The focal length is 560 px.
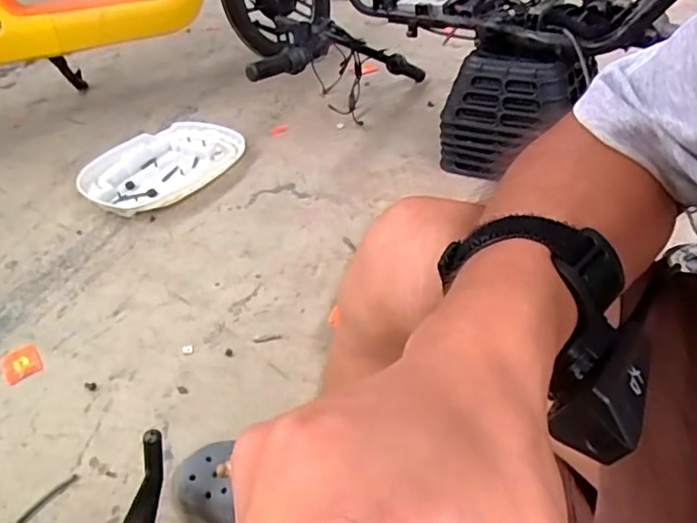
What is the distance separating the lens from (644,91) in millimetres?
277

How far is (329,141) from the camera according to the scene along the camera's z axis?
1.32m

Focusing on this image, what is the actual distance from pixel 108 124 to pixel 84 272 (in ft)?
1.85

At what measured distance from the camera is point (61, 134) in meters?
1.46

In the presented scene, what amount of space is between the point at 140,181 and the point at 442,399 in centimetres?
117.6

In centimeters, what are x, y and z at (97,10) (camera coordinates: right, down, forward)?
(-57.1, -57.1, 127.9)

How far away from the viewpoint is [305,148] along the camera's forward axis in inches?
50.64

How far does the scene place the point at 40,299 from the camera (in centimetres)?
97.2

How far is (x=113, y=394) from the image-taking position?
31.61 inches

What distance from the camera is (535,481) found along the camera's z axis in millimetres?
136

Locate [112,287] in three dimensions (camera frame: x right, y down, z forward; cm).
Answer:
(-41.6, 4.5, 98.8)

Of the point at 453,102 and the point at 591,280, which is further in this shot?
the point at 453,102

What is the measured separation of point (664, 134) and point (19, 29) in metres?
1.43

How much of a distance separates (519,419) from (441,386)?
22 mm

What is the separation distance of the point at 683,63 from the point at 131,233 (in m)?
1.01

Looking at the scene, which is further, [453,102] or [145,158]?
[145,158]

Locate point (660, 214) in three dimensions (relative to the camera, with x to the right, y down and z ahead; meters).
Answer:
(0.154, -0.023, 0.278)

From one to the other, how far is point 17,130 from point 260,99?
622mm

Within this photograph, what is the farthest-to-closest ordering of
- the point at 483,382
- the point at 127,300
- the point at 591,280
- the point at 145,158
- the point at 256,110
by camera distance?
the point at 256,110 > the point at 145,158 > the point at 127,300 > the point at 591,280 > the point at 483,382

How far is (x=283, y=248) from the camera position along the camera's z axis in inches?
39.93

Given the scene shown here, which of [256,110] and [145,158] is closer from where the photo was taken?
[145,158]

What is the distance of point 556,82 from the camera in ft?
3.29

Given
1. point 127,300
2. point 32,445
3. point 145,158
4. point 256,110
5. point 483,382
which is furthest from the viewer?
point 256,110
